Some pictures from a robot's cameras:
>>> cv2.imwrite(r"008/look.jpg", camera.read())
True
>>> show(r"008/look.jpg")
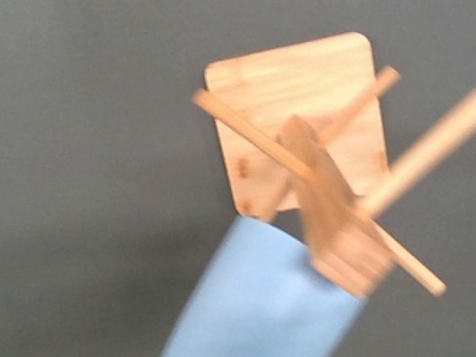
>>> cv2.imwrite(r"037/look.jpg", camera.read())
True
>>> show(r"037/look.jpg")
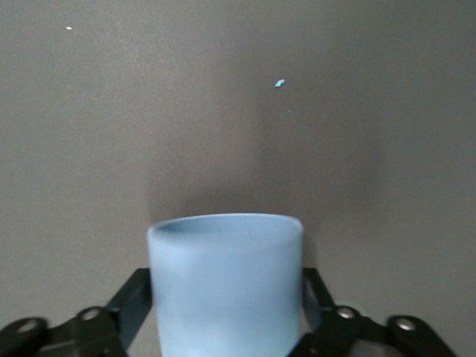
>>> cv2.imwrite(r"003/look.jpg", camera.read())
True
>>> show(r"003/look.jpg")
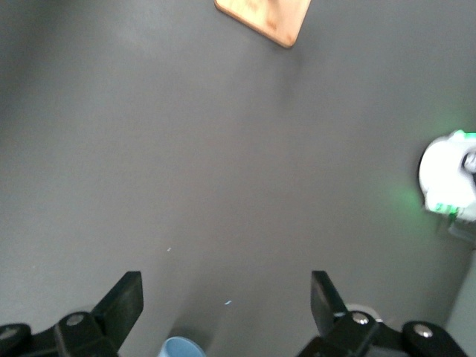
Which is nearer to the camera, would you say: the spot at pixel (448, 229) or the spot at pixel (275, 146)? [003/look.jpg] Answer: spot at pixel (275, 146)
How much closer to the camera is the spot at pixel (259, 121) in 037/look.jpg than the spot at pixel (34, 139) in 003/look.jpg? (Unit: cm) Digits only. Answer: 24.0
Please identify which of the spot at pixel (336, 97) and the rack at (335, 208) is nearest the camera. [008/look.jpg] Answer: rack at (335, 208)
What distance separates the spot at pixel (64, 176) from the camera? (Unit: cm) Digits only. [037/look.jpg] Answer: 19.1
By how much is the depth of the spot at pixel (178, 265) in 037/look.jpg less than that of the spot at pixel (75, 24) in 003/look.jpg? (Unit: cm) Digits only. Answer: 32.4
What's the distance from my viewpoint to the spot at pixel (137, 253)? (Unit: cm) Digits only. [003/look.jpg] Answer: 49.1
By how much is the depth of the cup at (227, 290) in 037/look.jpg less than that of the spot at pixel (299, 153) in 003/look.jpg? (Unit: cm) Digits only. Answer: 44.9
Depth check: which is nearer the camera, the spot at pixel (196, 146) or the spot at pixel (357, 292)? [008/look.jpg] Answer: spot at pixel (357, 292)
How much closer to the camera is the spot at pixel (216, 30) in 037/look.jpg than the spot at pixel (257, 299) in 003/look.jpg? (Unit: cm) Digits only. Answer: 35.7
